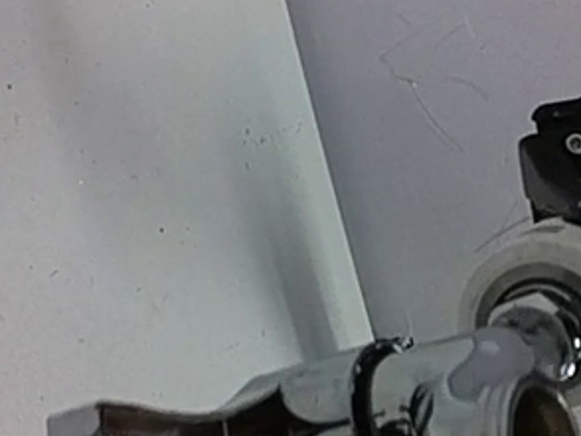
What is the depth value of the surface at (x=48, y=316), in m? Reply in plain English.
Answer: Looking through the camera, the surface at (x=48, y=316) is about 0.374 meters away.
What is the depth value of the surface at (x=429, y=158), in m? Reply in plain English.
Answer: Looking through the camera, the surface at (x=429, y=158) is about 0.744 meters away.
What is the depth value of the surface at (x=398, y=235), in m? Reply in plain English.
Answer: Looking through the camera, the surface at (x=398, y=235) is about 0.783 meters away.
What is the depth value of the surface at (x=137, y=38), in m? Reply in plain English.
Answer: Looking through the camera, the surface at (x=137, y=38) is about 0.490 meters away.
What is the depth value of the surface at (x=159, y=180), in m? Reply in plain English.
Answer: Looking through the camera, the surface at (x=159, y=180) is about 0.489 meters away.
